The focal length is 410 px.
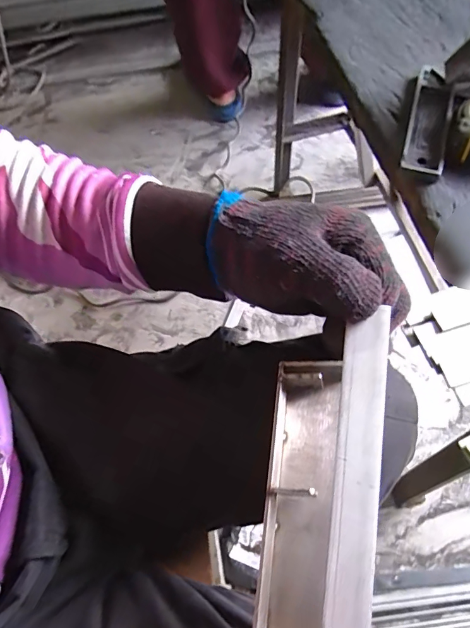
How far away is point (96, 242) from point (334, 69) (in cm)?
46.8

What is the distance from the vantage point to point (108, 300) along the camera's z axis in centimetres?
95.3

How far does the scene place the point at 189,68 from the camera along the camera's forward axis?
1.181 meters

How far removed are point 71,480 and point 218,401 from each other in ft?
0.431

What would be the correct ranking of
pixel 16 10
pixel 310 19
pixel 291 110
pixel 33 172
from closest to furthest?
1. pixel 33 172
2. pixel 310 19
3. pixel 291 110
4. pixel 16 10

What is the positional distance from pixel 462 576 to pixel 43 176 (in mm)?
743

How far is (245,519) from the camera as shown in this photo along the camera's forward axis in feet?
1.047

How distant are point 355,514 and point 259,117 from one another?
1.194 m

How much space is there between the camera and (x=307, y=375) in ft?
0.826

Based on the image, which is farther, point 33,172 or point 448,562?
point 448,562

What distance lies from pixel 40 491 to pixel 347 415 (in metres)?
0.223

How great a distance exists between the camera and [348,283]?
0.227 metres

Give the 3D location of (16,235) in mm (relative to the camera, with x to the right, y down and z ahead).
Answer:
(-153, -49, 340)

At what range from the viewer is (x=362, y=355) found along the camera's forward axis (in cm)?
22.9

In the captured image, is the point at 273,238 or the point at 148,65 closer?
the point at 273,238

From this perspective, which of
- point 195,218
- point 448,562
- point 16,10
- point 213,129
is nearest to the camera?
point 195,218

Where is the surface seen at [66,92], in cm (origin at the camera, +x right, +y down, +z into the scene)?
(-44.5, -58.1, 137.2)

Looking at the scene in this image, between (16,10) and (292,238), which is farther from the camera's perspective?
(16,10)

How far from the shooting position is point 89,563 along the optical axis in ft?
0.982

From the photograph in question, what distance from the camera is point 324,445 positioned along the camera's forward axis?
0.244m

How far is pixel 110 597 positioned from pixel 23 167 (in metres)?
0.316

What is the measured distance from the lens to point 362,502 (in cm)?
19.8

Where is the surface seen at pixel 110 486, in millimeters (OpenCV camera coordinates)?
(-97, 139, 319)
